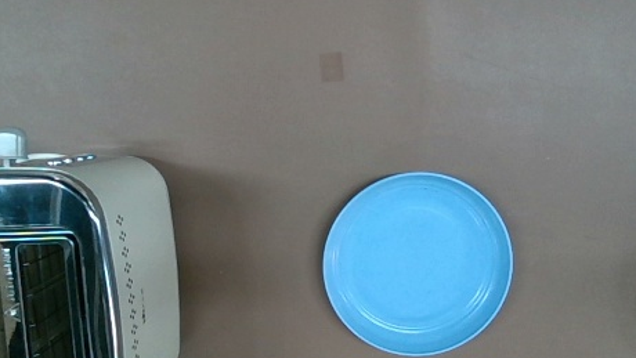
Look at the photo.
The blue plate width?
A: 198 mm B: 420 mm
A
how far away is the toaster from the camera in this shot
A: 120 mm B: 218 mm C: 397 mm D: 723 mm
C
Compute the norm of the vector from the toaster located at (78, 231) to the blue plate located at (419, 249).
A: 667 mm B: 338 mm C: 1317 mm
B
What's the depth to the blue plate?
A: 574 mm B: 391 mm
A
